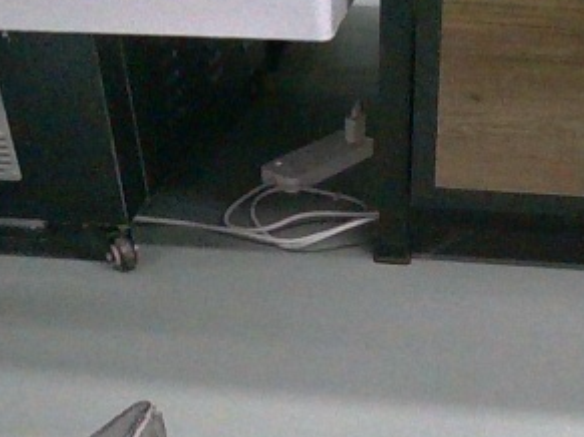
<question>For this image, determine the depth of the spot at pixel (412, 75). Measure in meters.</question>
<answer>That's 0.955 m.</answer>
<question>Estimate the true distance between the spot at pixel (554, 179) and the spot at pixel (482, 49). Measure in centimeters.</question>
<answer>19.2 cm or so.</answer>
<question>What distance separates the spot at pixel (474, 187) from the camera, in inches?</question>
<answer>39.6 in from the camera.</answer>
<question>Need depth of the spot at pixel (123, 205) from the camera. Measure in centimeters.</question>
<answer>Estimated at 110.0 cm.</answer>
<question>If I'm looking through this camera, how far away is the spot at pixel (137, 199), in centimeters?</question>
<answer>It's roughly 113.1 cm from the lens.</answer>
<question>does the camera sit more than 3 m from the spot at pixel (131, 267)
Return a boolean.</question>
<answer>false</answer>
